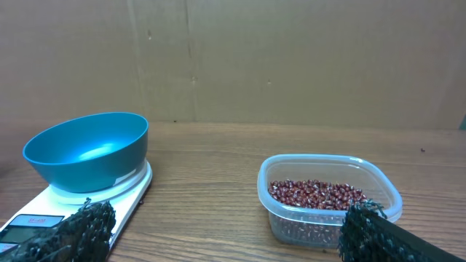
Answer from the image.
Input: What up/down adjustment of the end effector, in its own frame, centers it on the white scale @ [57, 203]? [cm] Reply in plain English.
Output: Move the gripper 16.4cm down.
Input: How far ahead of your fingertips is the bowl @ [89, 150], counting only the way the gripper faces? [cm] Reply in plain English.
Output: I'd say 29.4cm.
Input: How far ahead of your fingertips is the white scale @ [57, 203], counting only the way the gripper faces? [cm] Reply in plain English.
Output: I'd say 18.7cm.
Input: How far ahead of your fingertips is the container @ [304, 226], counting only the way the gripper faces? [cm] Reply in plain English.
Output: I'd say 11.7cm.
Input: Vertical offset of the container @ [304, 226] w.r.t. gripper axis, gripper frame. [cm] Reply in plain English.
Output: About 13.0cm down.
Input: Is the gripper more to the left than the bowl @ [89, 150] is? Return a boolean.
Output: false
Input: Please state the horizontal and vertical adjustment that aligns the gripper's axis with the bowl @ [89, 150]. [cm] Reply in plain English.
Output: Move 25.5cm left and 13.7cm down.
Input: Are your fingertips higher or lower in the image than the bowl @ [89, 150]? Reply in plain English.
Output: The fingertips are lower in the image.
